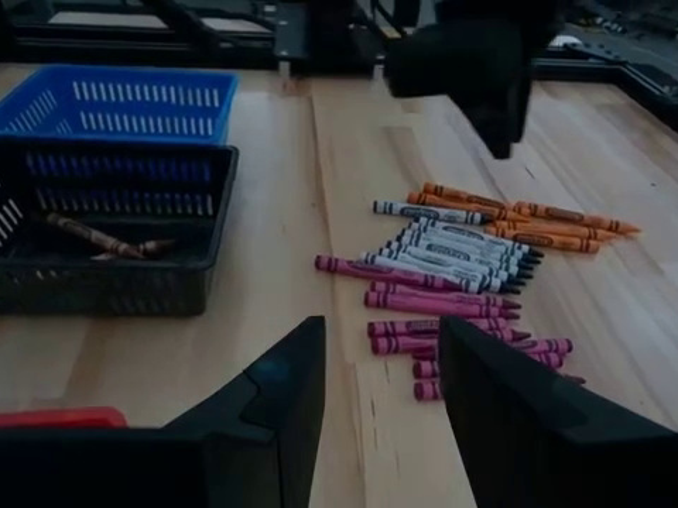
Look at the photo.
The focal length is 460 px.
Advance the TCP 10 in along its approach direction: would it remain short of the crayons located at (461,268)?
no
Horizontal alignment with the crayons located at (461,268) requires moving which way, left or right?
right
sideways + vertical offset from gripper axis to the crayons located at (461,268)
2.6 in right / 2.1 in down
